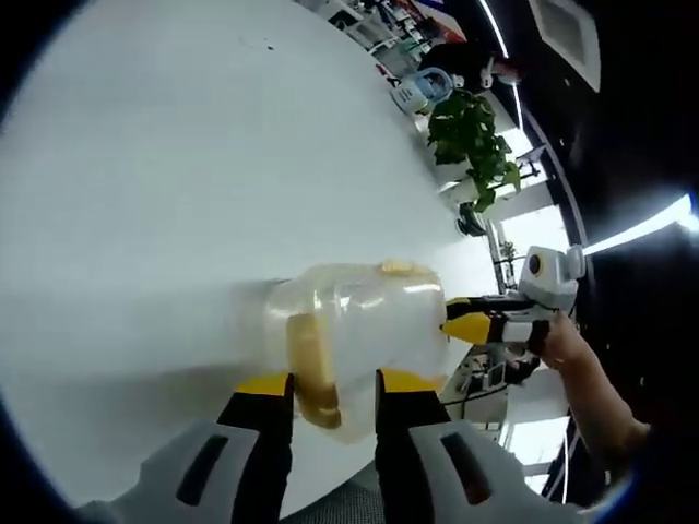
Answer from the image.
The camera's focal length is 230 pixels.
Query: Could you estimate how far the spot at (362, 443) is from the camera in centimetres? Digits only.
Result: 19.5
Query: Tell me which of the spot at (522, 203) and the spot at (365, 447) sits nearer to the lens.
Result: spot at (365, 447)
Query: does the camera sit more than 7.2 centimeters from the spot at (166, 194)
Result: yes
Query: how far away is the spot at (400, 173) from the camera in this shot
In centimetres, please. Digits only.
Result: 42.0
Query: What is the distance between the camera and the spot at (387, 392) in centimetres? Digits only.
Result: 8.8
Query: please estimate depth for the spot at (295, 440)
In centimetres, please. Digits only.
Result: 14.7
Query: I'm wondering how far the spot at (522, 203) is from the spot at (387, 392). In centimetres, please. Digits only.
Result: 557.1
Query: I'd like to know the distance between the spot at (400, 173) and the spot at (166, 194). In centimetres, please. Digits only.
Result: 40.1
